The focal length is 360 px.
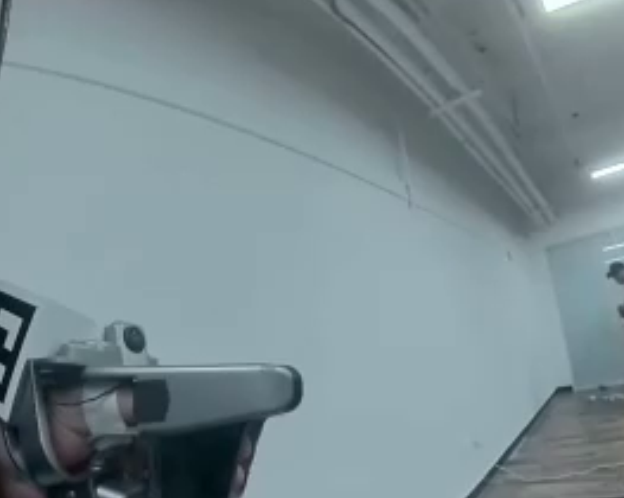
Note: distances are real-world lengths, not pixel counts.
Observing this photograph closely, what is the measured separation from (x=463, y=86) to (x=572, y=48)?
1.797 m

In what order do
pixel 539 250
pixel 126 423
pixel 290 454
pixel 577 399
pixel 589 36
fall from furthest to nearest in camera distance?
pixel 539 250
pixel 577 399
pixel 589 36
pixel 290 454
pixel 126 423

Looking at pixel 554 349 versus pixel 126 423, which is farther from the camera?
pixel 554 349

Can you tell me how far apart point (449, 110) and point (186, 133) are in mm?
1745

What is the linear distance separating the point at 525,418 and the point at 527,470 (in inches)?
42.04

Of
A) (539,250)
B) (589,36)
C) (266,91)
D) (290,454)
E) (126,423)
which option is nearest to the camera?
(126,423)

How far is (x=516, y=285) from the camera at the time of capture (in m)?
3.593

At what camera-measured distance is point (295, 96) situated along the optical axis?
1834mm

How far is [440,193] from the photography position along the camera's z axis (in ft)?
8.977

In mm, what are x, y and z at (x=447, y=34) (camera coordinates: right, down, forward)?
(945, -1734, 2613)

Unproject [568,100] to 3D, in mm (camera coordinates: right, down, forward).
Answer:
(2768, -1890, 3465)

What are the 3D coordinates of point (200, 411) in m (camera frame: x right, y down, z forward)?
(-0.057, 0.075, 0.165)

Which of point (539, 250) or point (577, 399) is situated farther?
point (539, 250)

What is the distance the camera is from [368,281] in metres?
1.773

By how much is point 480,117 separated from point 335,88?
1058 millimetres

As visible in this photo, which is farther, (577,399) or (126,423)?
(577,399)

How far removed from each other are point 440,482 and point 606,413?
7.992 feet

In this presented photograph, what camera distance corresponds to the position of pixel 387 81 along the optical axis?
8.821ft

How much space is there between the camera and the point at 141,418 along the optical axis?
0.162 meters

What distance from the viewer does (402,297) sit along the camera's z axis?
6.317 feet

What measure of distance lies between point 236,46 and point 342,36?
1064mm

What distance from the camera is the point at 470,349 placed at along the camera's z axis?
2.346 meters

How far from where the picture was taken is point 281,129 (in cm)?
168.7
